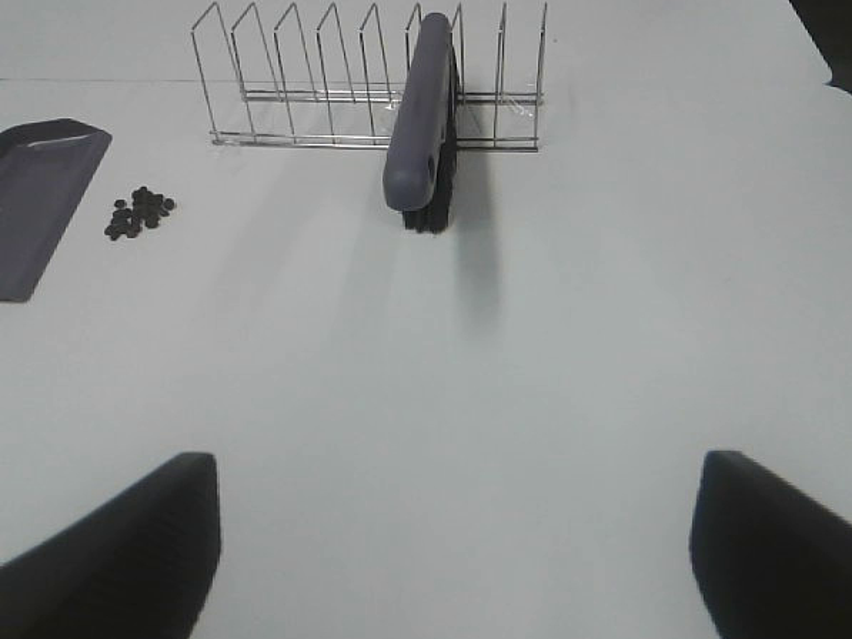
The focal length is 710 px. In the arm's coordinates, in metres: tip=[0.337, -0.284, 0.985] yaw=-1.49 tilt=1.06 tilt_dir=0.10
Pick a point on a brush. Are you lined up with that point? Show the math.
Brush: pixel (424, 119)
Where the gripper would land, going straight down: below the image
Offset right in the image ≈ -0.019 m
Offset up in the image ≈ 0.332 m
Image right, in the arm's axes = (cos(yaw), sin(yaw)) = (cos(-1.49), sin(-1.49)) = (0.081, -0.997)
Image up, in the arm's axes = (-sin(yaw), cos(yaw)) = (0.997, 0.081)
Move = offset right × image right + offset up × image up = -0.019 × (0.081, -0.997) + 0.332 × (0.997, 0.081) = (0.329, 0.046) m
New position = tip + move = (0.337, -0.284) + (0.329, 0.046) = (0.666, -0.238) m
Distance to move = √(0.329² + 0.046²) = 0.332 m
Lined up (within 0.02 m)? 0.332 ≥ 0.02, so no
